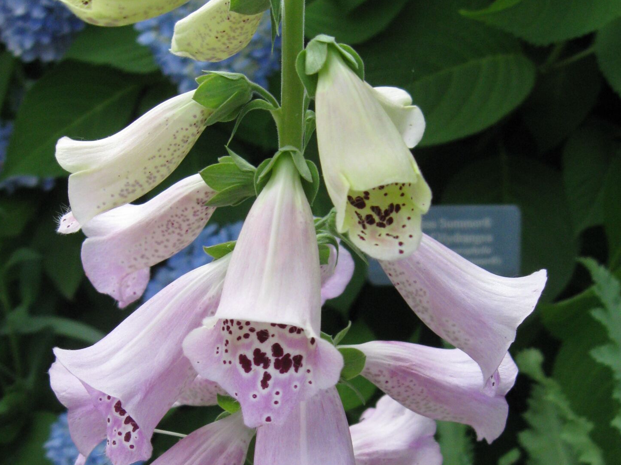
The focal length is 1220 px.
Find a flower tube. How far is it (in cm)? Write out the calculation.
Location: (269, 310)
Opposite edges: (256, 425), (286, 155)
Size in pixels = sqrt((286 - 256)^2 + (425 - 155)^2) = 272 px
Real size ≈ 5.5 cm
Depth = focal length * real size / size in pixels = 1220 * 5.5 / 272 = 24.7 cm
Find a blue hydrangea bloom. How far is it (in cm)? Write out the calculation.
Location: (189, 68)
Opposite edges: (139, 35), (280, 59)
Size in pixels = sqrt((280 - 139)^2 + (59 - 35)^2) = 143 px
Real size ≈ 5.0 cm
Depth = focal length * real size / size in pixels = 1220 * 5.0 / 143 = 42.7 cm
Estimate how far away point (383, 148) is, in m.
0.236
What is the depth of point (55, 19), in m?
0.474
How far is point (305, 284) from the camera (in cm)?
24.6
